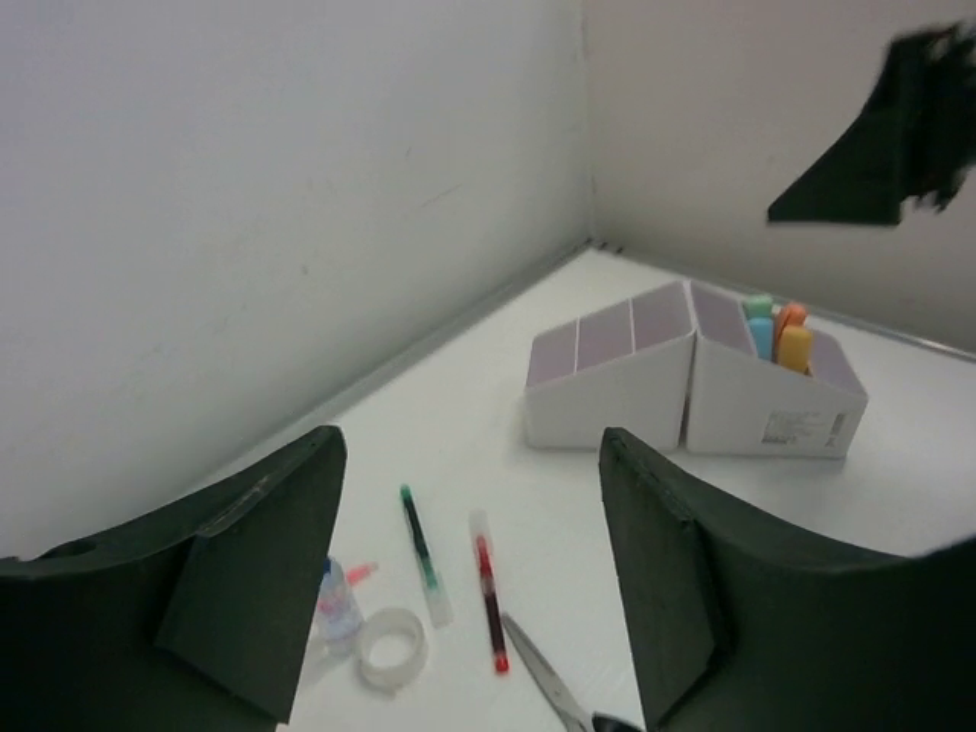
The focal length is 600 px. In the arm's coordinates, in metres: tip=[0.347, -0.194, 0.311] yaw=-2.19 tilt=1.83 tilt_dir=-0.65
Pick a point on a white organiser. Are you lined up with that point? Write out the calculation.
White organiser: at (717, 404)
Going straight down, the gripper lands: below the image
Offset right in the image ≈ 0.174 m
Offset up in the image ≈ 0.286 m
Image right, in the arm's axes = (cos(yaw), sin(yaw)) = (cos(-2.19), sin(-2.19)) = (-0.580, -0.814)
Image up, in the arm's axes = (-sin(yaw), cos(yaw)) = (0.814, -0.580)
Move = offset right × image right + offset up × image up = 0.174 × (-0.580, -0.814) + 0.286 × (0.814, -0.580) = (0.132, -0.308) m
Target = tip + move = (0.347, -0.194) + (0.132, -0.308) = (0.479, -0.502) m
Length of the move = √(0.132² + (-0.308)²) = 0.335 m
Lined up (within 0.02 m)? 0.335 ≥ 0.02, so no
